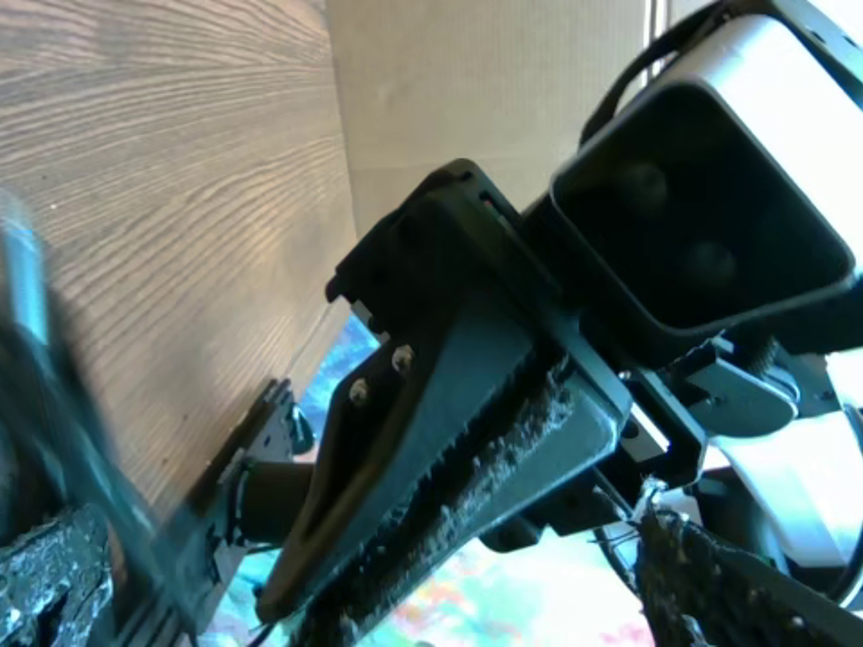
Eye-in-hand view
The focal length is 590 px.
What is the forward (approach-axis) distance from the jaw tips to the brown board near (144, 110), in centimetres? 34.9 cm from the fingertips.
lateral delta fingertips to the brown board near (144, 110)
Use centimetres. I'd say 16.0 cm to the left.
